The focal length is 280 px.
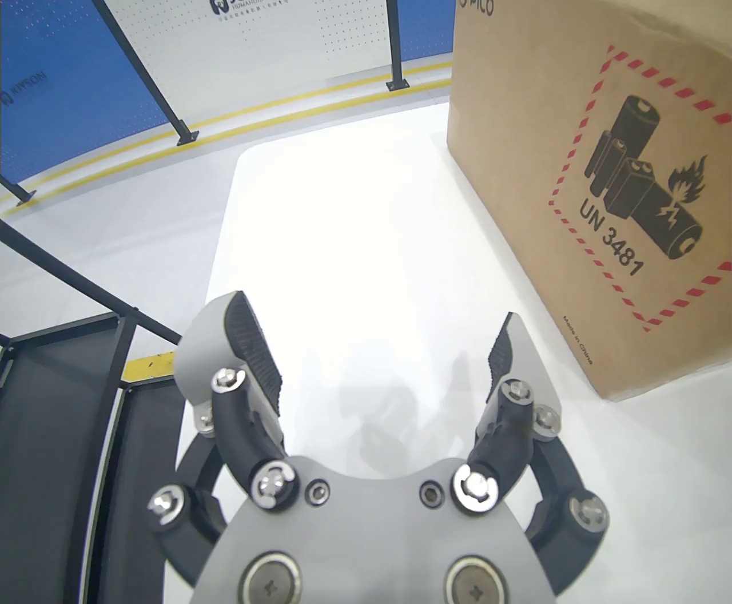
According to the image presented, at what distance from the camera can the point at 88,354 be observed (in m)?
0.51

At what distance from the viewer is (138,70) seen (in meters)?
1.48

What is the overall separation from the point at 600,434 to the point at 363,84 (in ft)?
7.13

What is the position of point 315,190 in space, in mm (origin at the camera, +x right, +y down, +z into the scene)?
(-63, -123, 300)

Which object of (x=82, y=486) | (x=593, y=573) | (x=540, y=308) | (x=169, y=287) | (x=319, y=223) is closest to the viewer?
(x=593, y=573)

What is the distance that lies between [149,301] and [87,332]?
682 mm

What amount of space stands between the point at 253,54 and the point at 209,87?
0.37 m

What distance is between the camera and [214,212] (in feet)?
4.46

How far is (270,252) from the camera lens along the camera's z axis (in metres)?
0.27

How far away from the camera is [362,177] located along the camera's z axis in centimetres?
29.8

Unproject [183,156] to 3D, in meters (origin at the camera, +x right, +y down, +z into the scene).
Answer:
(-1.225, -0.940, 1.691)

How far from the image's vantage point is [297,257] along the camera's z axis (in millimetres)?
256

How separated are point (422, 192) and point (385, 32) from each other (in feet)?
6.72

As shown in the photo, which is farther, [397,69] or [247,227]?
[397,69]

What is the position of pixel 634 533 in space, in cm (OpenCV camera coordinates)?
(13.7, 12.1, 12.4)

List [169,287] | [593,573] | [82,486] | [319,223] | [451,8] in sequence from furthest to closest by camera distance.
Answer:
[451,8] → [169,287] → [82,486] → [319,223] → [593,573]

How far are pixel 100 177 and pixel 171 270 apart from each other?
135.8cm

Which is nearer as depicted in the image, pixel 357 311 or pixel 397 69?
pixel 357 311

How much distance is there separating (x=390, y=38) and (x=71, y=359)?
221.0cm

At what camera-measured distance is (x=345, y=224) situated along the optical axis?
268mm

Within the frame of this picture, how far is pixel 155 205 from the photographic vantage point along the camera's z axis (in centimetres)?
148.8

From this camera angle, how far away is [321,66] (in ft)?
5.58

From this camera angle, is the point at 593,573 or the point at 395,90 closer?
the point at 593,573
